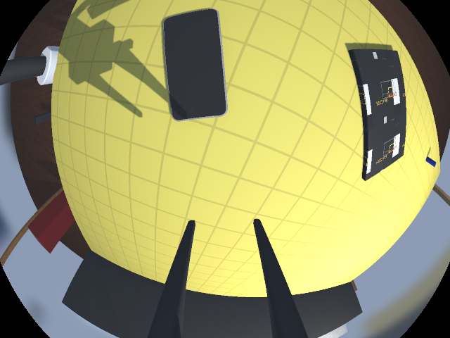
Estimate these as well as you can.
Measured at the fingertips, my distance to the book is two hundred eighty-six millimetres.
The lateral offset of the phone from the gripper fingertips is thirty-two millimetres left.
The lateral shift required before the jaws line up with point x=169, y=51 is sixty-three millimetres left.
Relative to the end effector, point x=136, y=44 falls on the left.
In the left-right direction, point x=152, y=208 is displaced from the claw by one hundred thirty-one millimetres left.
